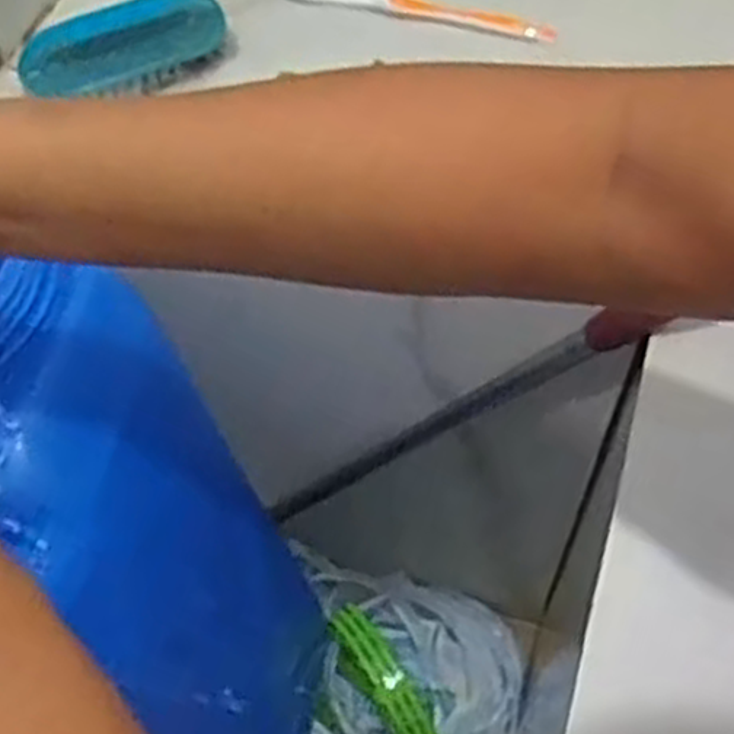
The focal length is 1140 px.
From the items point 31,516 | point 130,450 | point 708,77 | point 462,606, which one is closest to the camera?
point 708,77

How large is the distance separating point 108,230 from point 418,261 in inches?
3.73

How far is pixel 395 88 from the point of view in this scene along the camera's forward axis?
0.33 meters

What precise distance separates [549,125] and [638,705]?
0.911ft

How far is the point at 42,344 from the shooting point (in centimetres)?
50.6

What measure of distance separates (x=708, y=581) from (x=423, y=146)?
267 millimetres

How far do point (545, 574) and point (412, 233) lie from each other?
605 mm

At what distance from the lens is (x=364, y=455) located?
2.542 ft

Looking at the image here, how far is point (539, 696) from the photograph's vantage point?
850mm

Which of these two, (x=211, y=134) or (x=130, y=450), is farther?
(x=130, y=450)

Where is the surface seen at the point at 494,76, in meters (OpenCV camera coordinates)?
(0.038, -0.087, 0.335)

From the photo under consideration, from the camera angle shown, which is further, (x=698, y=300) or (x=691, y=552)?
(x=691, y=552)

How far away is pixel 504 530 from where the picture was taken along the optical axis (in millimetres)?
924

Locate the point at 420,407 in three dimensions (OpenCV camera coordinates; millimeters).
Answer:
(35, 26, 739)

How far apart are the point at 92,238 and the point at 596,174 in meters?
0.15

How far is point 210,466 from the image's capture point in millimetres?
630

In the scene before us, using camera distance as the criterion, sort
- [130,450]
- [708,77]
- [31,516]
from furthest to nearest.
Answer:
1. [130,450]
2. [31,516]
3. [708,77]

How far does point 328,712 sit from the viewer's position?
2.790 feet

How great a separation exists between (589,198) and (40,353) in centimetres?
27.9

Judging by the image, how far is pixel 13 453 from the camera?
0.49m

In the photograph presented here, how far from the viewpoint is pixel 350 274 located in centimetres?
35.8

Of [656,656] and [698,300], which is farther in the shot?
[656,656]

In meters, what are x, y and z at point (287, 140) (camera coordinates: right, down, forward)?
(-0.023, -0.066, 0.328)
